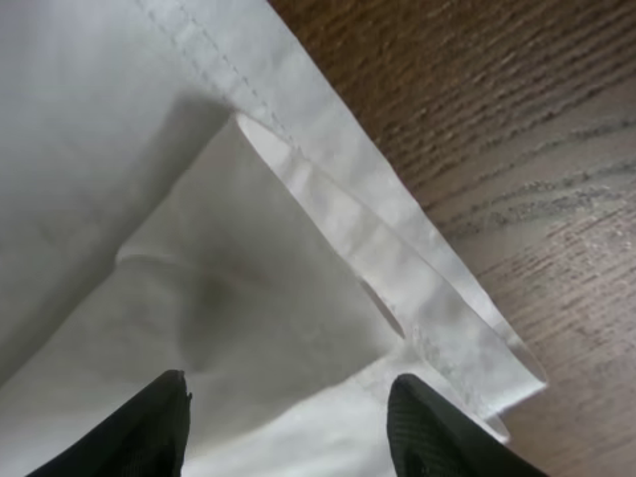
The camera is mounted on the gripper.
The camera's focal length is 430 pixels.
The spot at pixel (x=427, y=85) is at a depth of 9.6 centimeters.
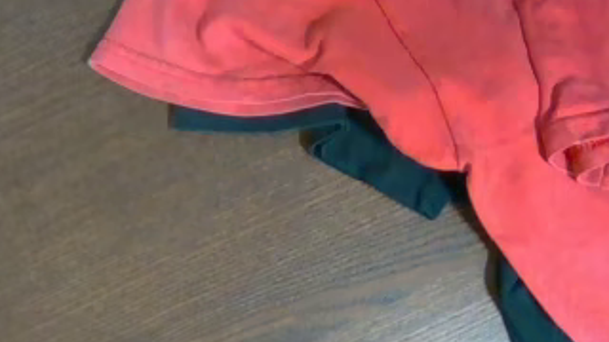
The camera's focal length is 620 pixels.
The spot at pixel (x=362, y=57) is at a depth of 33.7 centimeters.
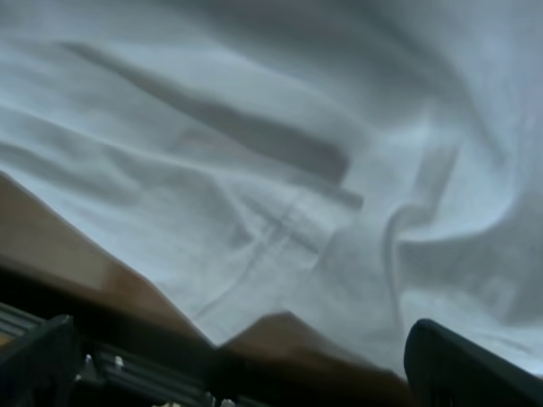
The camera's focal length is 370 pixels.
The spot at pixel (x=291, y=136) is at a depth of 12.4 centimeters.
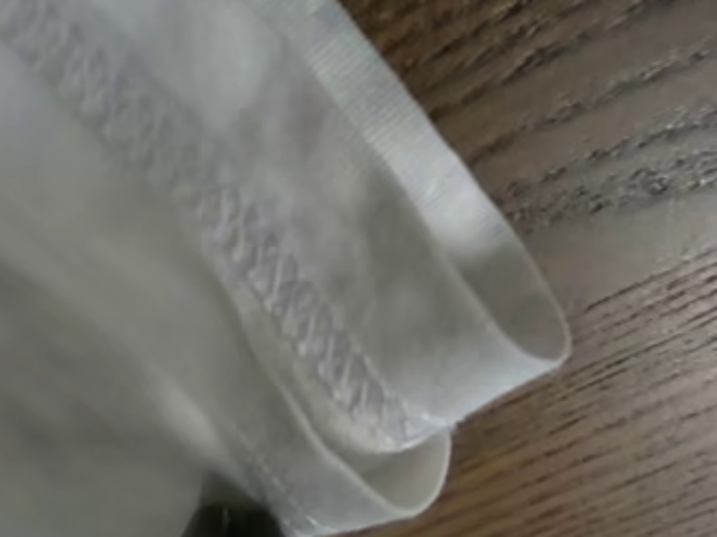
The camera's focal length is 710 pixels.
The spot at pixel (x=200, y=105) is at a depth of 7.2 centimeters.
